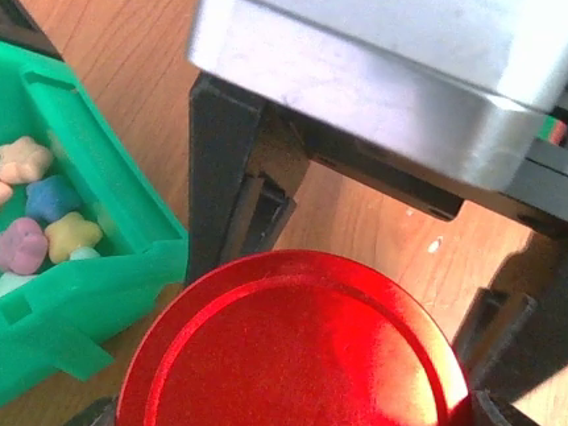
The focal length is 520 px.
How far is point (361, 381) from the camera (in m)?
0.091
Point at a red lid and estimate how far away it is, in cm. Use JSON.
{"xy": [293, 422], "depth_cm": 8.7}
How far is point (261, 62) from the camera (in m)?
0.086
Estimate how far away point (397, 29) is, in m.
0.074
